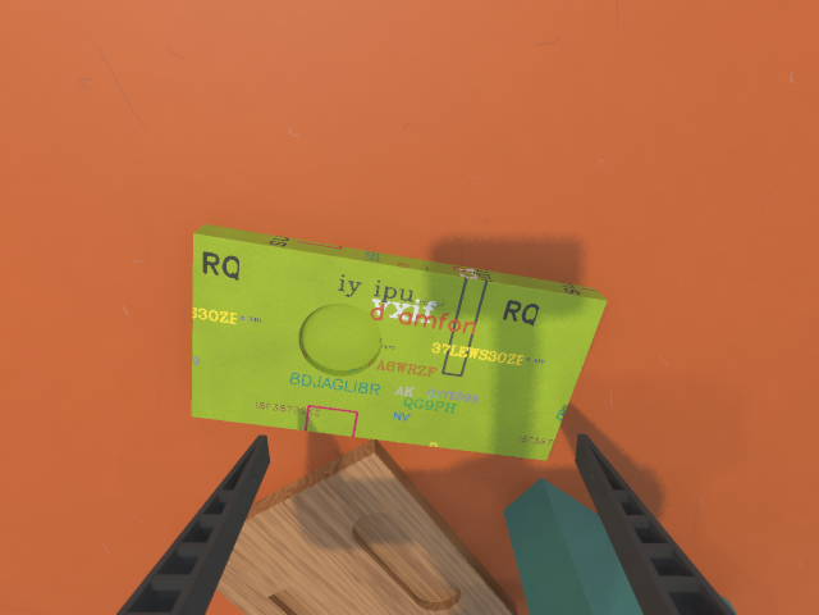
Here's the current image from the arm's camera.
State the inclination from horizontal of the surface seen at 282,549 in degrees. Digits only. 0
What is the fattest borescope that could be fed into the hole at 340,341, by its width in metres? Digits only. 0.030
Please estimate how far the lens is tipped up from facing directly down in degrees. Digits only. 25
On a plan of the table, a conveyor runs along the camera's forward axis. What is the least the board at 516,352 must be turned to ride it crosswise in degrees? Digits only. 11
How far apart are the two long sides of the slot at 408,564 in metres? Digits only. 0.023
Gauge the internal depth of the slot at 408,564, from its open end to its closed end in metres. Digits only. 0.005
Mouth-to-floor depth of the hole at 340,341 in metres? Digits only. 0.004
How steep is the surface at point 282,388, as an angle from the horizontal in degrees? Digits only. 0
